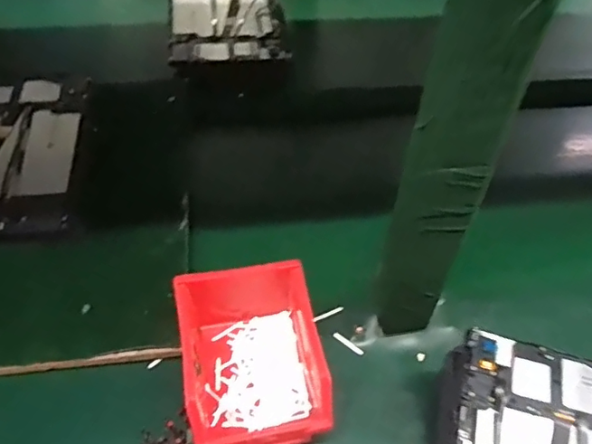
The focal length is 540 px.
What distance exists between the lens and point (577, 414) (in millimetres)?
353

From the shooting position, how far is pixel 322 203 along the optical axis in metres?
0.69

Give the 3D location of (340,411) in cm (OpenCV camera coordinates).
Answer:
(3.9, 16.6, 44.6)

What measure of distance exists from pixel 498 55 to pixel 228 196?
1.396ft

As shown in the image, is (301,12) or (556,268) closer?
(556,268)

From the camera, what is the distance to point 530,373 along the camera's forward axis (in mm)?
374

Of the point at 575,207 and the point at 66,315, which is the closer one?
the point at 66,315

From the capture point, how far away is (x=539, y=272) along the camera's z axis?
0.56m

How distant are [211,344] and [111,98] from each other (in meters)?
0.34

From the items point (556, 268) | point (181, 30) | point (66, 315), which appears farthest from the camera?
point (181, 30)

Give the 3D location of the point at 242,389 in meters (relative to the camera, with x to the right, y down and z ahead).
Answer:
(-0.045, 0.146, 0.453)

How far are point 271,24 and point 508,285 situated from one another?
515 millimetres

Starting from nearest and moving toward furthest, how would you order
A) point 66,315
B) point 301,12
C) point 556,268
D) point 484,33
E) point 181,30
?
point 484,33 < point 66,315 < point 556,268 < point 181,30 < point 301,12

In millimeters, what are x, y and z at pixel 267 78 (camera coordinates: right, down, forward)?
(-32, -178, 751)

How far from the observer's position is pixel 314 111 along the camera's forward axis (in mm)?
739

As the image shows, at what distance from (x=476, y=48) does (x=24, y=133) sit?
20.24 inches

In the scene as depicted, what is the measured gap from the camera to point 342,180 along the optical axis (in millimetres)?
702

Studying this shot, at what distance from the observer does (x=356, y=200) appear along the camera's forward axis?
690 millimetres

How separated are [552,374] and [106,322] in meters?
0.38

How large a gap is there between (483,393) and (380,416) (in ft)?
0.36

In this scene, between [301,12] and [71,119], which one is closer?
[71,119]

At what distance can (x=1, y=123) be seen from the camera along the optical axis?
2.109ft

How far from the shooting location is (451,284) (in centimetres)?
52.3
